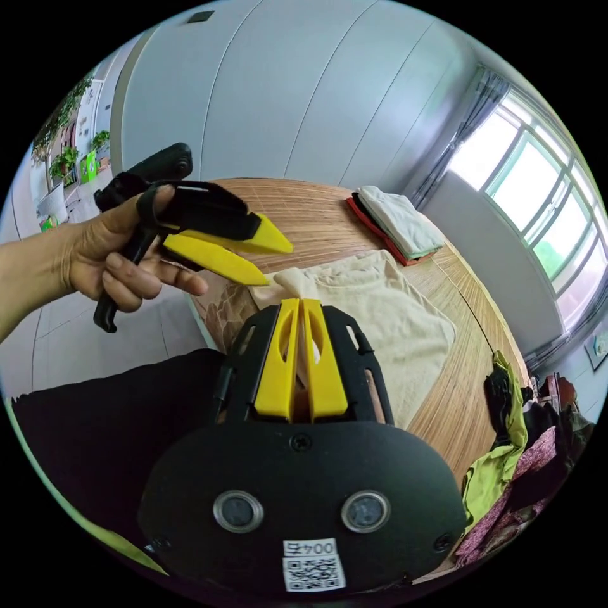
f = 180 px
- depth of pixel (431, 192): 175.7 centimetres
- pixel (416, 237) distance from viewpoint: 65.8 centimetres
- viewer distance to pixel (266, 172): 110.9 centimetres
